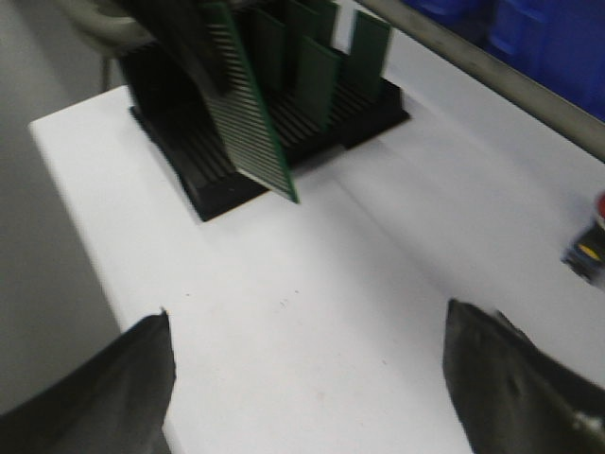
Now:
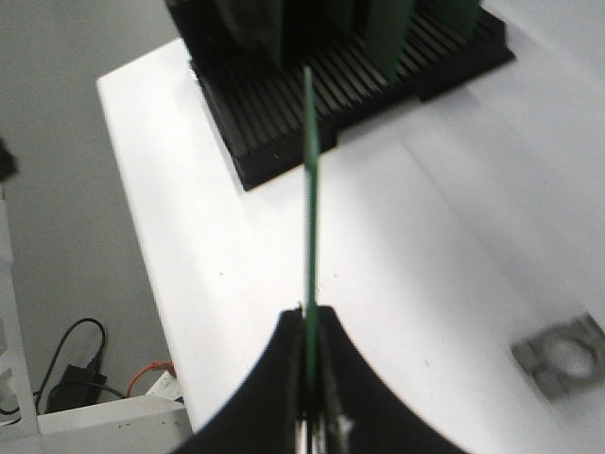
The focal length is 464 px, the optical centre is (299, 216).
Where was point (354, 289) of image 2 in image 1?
[313, 297]
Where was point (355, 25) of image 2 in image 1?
[287, 86]
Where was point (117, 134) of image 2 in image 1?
[58, 174]
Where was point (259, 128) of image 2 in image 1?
[215, 165]
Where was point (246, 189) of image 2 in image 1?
[204, 220]
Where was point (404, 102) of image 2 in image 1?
[332, 148]
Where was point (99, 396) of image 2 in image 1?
out of view
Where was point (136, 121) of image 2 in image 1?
[78, 162]
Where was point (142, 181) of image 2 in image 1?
[92, 216]
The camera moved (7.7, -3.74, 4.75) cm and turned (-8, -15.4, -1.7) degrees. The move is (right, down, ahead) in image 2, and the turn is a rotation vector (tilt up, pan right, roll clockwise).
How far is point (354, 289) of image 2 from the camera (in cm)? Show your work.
In image 1: (313, 297)
Lens distortion: small
Without the rotation = (313, 297) rotated by (8, 15.4, 1.7) degrees = (439, 235)
Parallax in x = 439 - 354 = 85 px
Pixels from centre = 439 - 299 = 140 px
Depth = (focal length * move right - pixels from centre * move ahead) / parallax = (464 * 7.7 - 140 * 4.75) / 85 = (3572.8 - 665) / 85 = 2907.8 / 85 = 34.2 cm
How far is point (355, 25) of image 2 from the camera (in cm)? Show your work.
In image 1: (287, 86)
Lens distortion: small
Without the rotation = (287, 86) rotated by (8, 15.4, 1.7) degrees = (422, 9)
Parallax in x = 422 - 355 = 67 px
Pixels from centre = 422 - 299 = 123 px
Depth = (focal length * move right - pixels from centre * move ahead) / parallax = (464 * 7.7 - 123 * 4.75) / 67 = (3572.8 - 584.25) / 67 = 2988.55 / 67 = 44.6 cm
